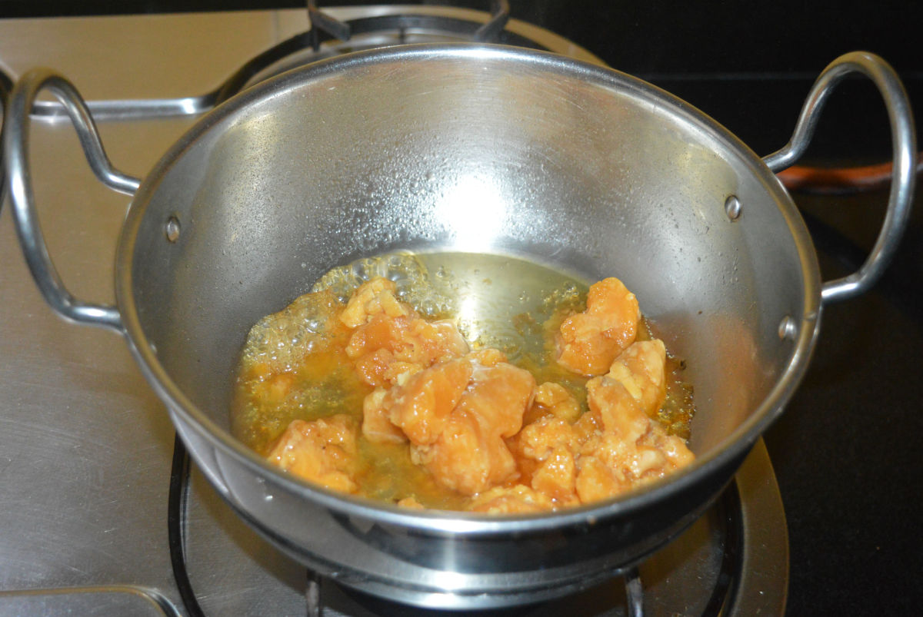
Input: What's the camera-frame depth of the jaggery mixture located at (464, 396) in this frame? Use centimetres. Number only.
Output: 36.8
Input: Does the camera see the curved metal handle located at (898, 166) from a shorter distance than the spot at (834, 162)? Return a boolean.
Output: True
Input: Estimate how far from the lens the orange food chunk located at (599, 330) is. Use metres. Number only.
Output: 0.415
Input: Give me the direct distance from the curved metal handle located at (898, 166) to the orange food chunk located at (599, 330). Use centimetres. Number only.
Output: 12.4
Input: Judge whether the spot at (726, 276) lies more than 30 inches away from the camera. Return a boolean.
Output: False
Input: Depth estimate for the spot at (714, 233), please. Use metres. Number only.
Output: 0.407
